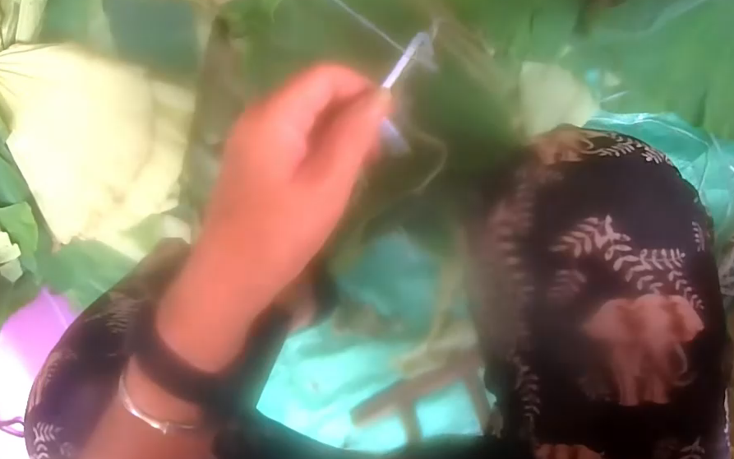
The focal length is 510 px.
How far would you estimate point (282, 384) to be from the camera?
802mm

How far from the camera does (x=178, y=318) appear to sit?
0.224m

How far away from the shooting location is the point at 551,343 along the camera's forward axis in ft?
0.705

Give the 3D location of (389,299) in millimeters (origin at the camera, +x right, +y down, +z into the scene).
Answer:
(31, 98, 714)

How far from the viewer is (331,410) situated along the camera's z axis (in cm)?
78.9

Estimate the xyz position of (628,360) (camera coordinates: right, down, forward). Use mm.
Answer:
(115, 58, 198)

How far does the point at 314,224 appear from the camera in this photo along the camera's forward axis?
8.90 inches

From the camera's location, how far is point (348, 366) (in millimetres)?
765

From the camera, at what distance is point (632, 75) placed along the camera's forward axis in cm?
61.9

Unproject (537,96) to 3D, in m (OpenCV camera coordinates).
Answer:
(0.220, -0.181, 0.632)

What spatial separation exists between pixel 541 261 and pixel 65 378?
1.055 feet

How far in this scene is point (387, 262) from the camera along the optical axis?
689 millimetres

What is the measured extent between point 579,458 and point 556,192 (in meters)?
0.148

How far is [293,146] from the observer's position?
235mm
